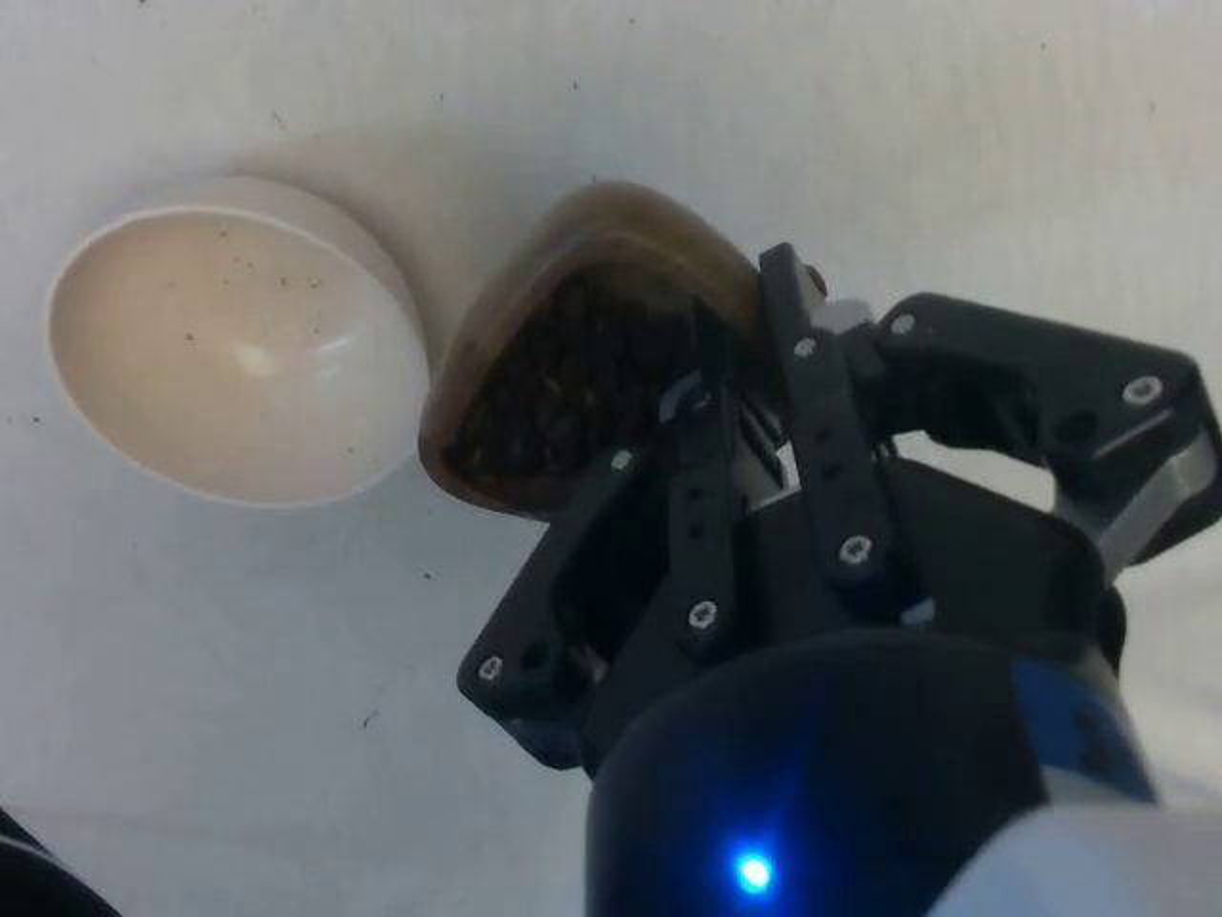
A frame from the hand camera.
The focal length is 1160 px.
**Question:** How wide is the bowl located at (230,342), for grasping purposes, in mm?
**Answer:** Approximately 117 mm.

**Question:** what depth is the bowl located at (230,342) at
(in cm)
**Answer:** I'd say 42.0 cm.

